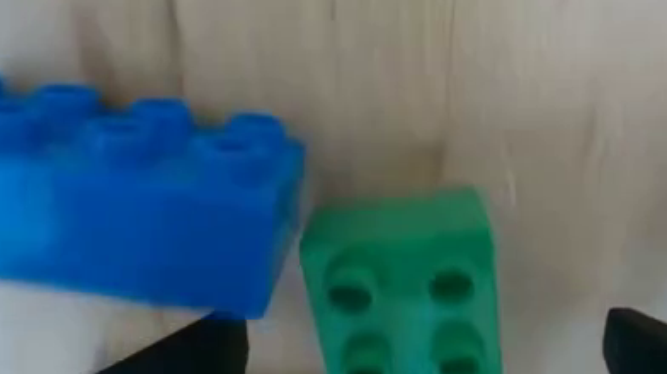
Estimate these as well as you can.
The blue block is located 7 centimeters from the end effector's fingertips.
